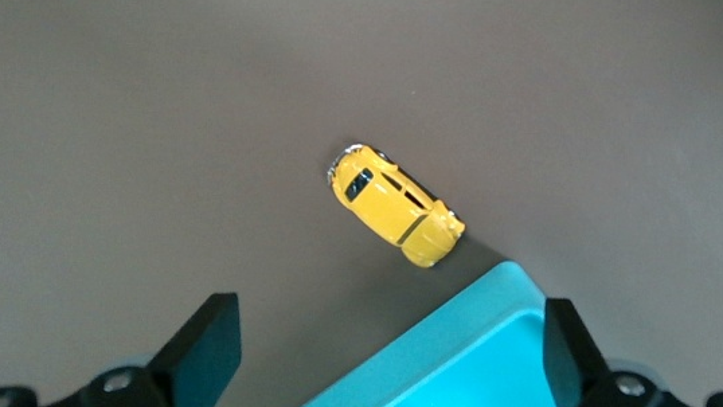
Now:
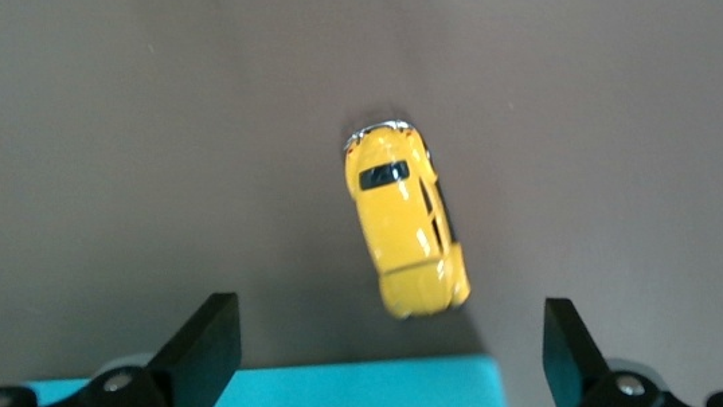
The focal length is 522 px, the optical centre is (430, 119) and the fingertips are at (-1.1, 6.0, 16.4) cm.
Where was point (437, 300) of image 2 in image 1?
[444, 240]
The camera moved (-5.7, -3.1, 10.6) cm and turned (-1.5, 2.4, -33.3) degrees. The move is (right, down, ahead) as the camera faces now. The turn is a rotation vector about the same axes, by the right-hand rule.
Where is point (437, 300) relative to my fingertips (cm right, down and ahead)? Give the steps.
Match in image 1: (444, 240)
Lens distortion: small
Corrected for the turn = (444, 240) rotated by (1.5, -2.4, 33.3) degrees = (359, 208)
Shift in y = 208 - 300 = -92 px
Pixels from centre = 208 - 119 = 89 px
Depth = (focal length · move down - pixels from centre · move ahead) / shift = (522 · (-3.1) - 89 · 10.6) / (-92) = (-1618.2 - 943.4) / (-92) = -2561.6 / (-92) = 27.8 cm
Right of the camera = (x - centre x) · depth / focal length = (437 - 430) · 27.8 / 522 = 0.4 cm
Down from the camera = (y - centre y) · depth / focal length = (300 - 119) · 27.8 / 522 = 9.6 cm
Offset = (right, down, depth) - fingertips = (0.4, 9.6, 27.8) - (-1.1, 6.0, 16.4) = (1.5, 3.6, 11.4) cm
Would the fingertips close on that exact spot? no
